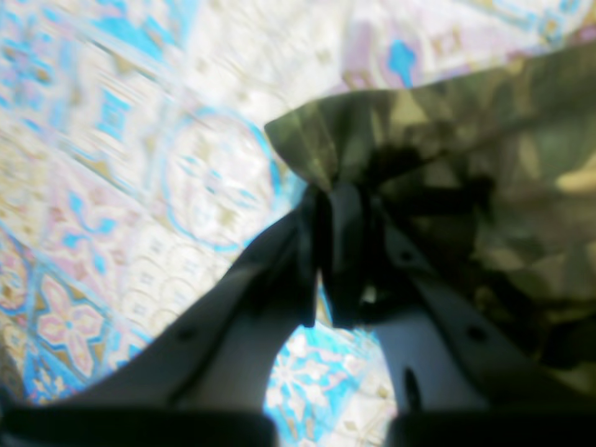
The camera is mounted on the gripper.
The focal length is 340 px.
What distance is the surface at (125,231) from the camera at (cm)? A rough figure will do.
The surface at (125,231) sits about 25 cm away.
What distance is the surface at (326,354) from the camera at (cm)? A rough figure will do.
The surface at (326,354) sits about 20 cm away.
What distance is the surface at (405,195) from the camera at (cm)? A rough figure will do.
The surface at (405,195) sits about 13 cm away.
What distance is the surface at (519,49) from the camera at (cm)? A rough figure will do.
The surface at (519,49) sits about 12 cm away.
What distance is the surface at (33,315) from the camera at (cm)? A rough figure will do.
The surface at (33,315) sits about 31 cm away.
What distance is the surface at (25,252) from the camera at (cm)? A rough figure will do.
The surface at (25,252) sits about 30 cm away.
